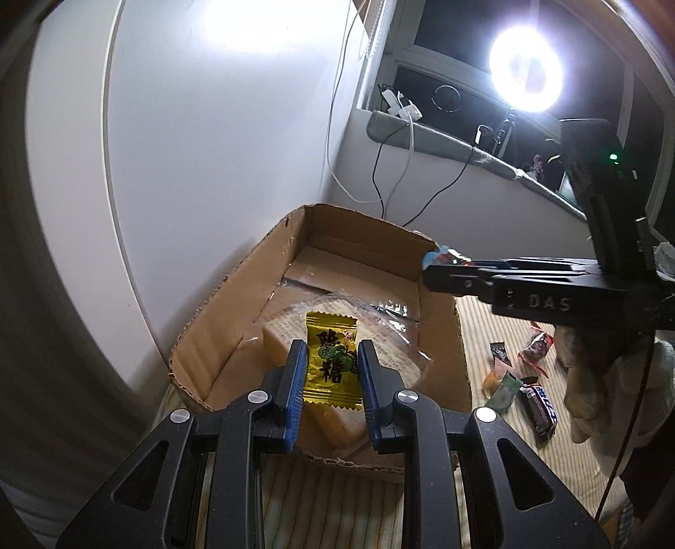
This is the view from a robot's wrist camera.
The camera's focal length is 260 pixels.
Which object lies further away from the lens, the yellow candy at pixel (333, 366) or the open cardboard box at pixel (236, 295)?
The open cardboard box, I'd say.
Is the windowsill at pixel (419, 130) in front of the white wall at pixel (210, 148), as seen from the camera?
no
Distance between the yellow candy at pixel (333, 366) and the white wall at pixel (210, 148) please
Measure in inches.
That's roughly 6.0 inches.
How far away does point (251, 239) sit from the point where this was shot? Measure in inches.
Depth: 10.7 inches.
